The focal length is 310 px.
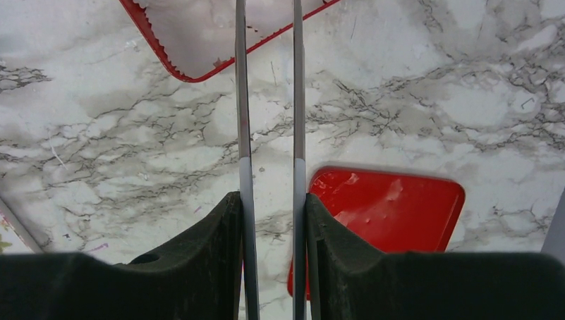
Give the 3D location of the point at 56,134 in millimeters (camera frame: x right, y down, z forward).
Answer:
(-214, -24, 289)

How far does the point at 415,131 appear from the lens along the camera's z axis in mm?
324

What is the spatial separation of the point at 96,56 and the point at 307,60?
186 mm

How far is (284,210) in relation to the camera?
0.35m

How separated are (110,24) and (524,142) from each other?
44.0 cm

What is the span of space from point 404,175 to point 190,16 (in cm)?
26.9

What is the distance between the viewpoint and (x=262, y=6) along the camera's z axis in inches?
10.18

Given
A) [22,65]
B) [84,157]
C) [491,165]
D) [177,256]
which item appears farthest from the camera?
[491,165]

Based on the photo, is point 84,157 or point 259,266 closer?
point 84,157

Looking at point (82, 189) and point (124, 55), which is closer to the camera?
point (124, 55)

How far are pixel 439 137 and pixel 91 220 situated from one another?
1.266 ft

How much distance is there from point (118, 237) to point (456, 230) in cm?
40.4

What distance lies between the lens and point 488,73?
0.31m

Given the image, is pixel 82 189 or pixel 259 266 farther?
pixel 259 266

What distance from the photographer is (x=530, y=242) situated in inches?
15.80

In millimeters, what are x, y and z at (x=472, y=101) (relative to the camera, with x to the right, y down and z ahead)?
(199, -62, 316)

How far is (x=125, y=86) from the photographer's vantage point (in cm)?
27.8

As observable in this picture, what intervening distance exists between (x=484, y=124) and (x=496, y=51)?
76 mm

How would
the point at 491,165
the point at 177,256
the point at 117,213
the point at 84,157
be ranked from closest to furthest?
the point at 177,256, the point at 84,157, the point at 117,213, the point at 491,165

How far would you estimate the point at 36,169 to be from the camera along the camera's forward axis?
300 millimetres

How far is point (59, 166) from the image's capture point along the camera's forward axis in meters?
0.30

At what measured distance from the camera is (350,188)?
34.0cm

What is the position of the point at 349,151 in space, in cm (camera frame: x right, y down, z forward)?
(7.1, -0.9, 32.5)
